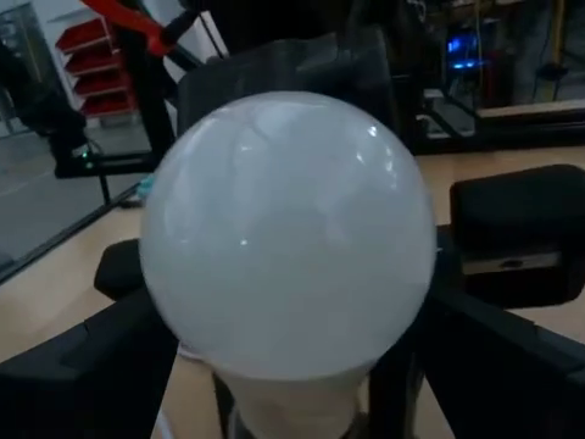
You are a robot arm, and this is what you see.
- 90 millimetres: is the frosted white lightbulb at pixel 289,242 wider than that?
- No
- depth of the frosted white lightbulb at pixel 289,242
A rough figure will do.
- ~0.06 metres
